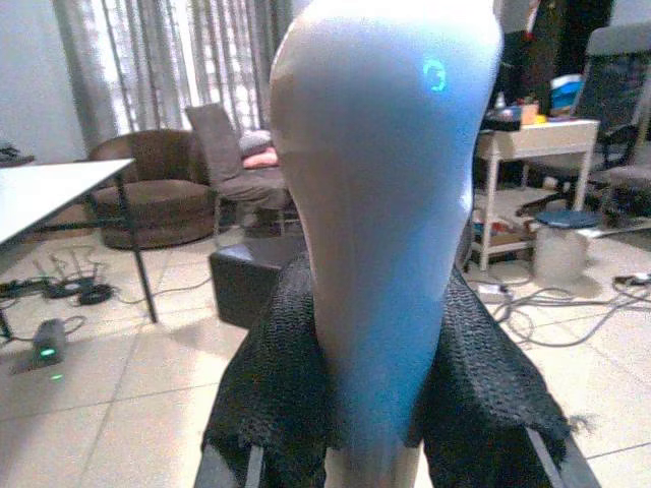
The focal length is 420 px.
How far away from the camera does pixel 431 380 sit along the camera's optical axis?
65 millimetres

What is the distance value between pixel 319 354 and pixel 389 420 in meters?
0.015

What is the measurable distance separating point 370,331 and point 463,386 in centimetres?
1.6

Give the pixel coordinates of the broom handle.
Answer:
(386, 203)

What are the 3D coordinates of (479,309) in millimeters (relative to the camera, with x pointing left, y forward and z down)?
(-29, 80, 13)

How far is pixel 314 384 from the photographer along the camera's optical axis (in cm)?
6.0

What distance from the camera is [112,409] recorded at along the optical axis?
117.7cm

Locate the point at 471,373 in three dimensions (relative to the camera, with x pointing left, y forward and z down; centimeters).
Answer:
(-2.1, 6.2, 1.9)

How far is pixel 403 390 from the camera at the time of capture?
0.062 metres

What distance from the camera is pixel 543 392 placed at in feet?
0.226

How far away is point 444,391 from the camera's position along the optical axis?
0.205 ft

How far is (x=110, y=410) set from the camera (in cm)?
117.4

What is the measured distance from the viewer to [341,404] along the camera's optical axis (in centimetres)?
6.5
